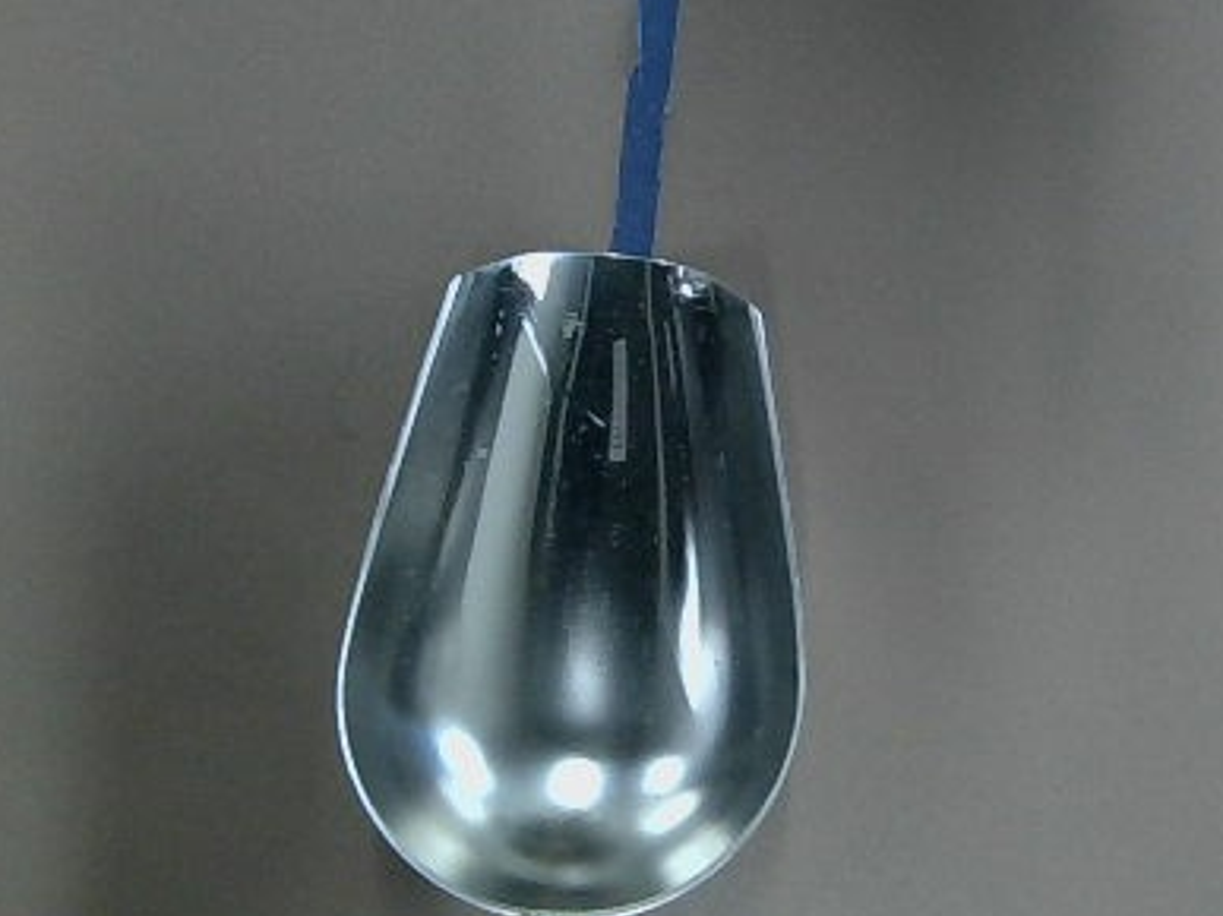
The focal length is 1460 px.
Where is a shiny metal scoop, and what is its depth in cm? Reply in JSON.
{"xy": [573, 633], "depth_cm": 31.6}
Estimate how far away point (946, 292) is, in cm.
35.0
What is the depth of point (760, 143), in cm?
34.8
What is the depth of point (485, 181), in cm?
34.7
